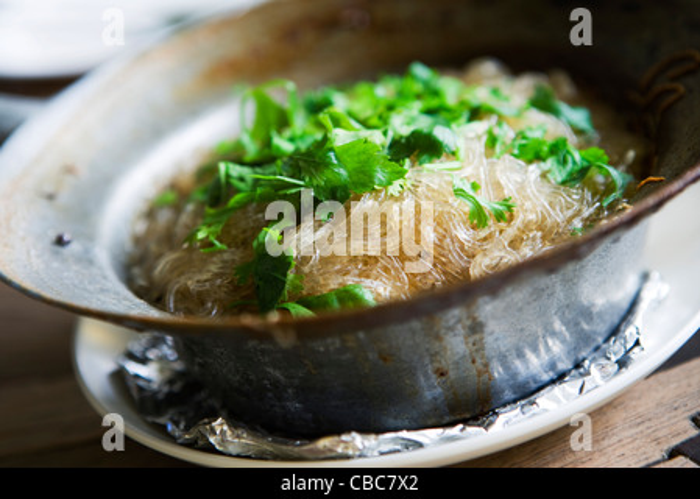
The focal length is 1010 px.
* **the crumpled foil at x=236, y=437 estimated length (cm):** 17
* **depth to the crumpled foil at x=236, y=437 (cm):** 34
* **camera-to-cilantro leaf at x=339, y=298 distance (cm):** 33
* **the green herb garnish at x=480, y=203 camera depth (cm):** 34
